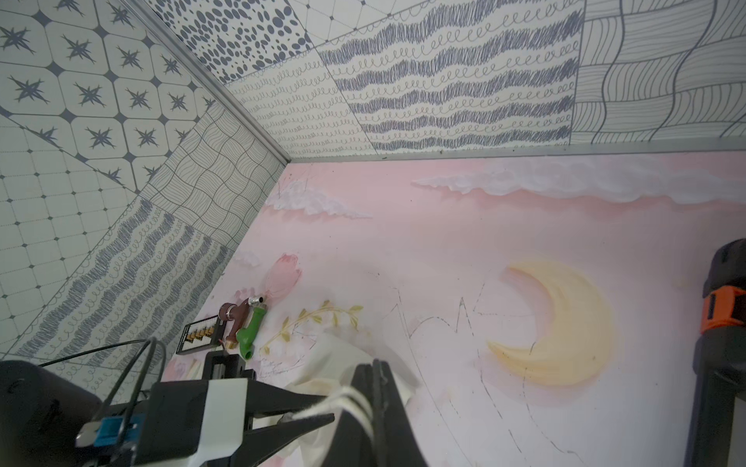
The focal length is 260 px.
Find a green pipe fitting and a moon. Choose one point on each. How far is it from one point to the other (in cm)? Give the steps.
Green pipe fitting: pixel (247, 334), depth ≈ 55.7 cm
Moon: pixel (571, 354), depth ≈ 31.3 cm
Gap in the image plane ≈ 50.9 cm
Depth gap = 55.7 − 31.3 = 24.4 cm
Distance = √(gap in the image plane² + depth gap²) = √(50.9² + 24.4²) = 56.4 cm
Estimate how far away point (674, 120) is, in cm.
36.7
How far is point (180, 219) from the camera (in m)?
0.709
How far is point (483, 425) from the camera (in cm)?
31.9
